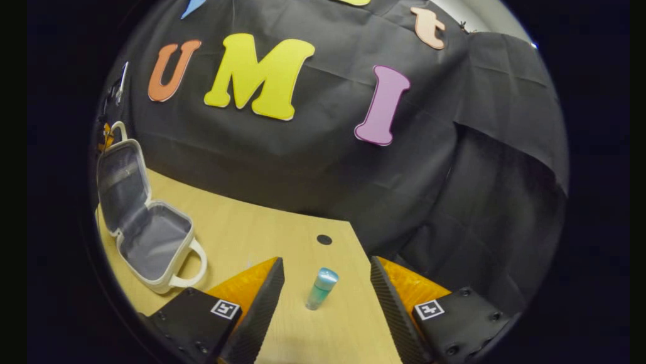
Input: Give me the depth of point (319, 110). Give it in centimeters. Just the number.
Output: 60.5
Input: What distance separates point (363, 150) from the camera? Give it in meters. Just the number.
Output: 0.691
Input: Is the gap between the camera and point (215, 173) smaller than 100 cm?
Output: Yep.
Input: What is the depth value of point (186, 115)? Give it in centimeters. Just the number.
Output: 58.3
